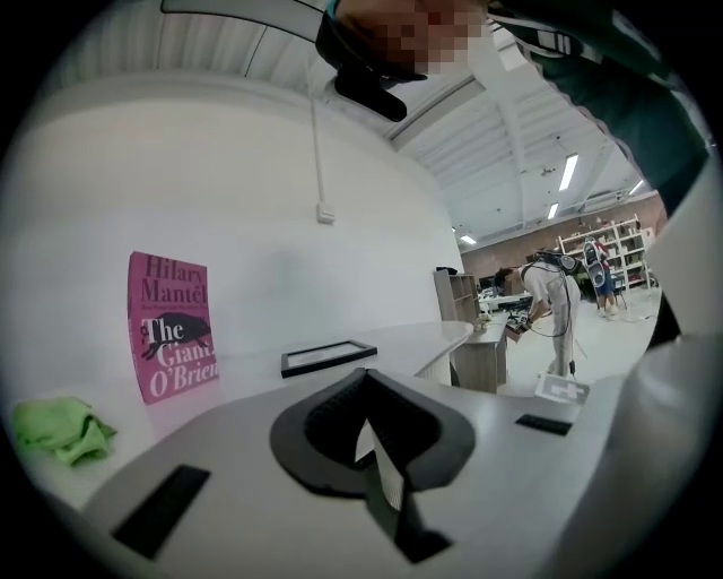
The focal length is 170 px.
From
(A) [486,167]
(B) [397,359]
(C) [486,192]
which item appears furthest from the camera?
(C) [486,192]

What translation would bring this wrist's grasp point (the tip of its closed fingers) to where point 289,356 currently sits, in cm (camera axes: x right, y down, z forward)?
(-17.0, 10.4, 25.0)

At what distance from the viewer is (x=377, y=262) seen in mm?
948

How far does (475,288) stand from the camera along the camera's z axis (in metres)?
1.658

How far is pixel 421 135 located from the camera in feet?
4.221

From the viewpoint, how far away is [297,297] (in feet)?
2.079

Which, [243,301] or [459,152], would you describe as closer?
[243,301]

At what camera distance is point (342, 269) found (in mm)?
790

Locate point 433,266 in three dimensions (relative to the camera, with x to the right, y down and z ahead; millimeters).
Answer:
(618, -185, 1378)

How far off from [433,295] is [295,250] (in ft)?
3.482

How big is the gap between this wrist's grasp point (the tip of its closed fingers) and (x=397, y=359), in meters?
0.209

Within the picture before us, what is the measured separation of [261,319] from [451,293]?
1.248 meters

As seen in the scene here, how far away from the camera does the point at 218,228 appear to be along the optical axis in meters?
0.486

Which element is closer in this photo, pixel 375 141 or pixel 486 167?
pixel 375 141

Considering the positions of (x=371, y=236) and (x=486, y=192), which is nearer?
(x=371, y=236)

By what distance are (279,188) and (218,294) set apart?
51.6 cm

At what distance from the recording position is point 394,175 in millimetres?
1310

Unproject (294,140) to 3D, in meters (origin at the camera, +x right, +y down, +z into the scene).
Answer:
(-0.368, -0.821, 0.739)

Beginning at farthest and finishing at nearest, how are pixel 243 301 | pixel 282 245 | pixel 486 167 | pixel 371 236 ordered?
pixel 486 167, pixel 371 236, pixel 282 245, pixel 243 301

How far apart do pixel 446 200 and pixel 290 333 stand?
3388 mm

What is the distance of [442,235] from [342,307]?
4.871ft

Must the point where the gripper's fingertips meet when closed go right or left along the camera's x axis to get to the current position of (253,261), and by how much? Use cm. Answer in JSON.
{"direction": "left", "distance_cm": 39.3}

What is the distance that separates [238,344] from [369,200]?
102.9cm

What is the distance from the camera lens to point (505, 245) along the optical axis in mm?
4152

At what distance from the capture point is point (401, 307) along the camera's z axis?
1.000 meters

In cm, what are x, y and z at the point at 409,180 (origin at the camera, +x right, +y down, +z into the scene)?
(48.2, -106.0, 148.1)

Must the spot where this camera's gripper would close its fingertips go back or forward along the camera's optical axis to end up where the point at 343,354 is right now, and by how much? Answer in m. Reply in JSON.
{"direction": "forward", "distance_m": 0.225}
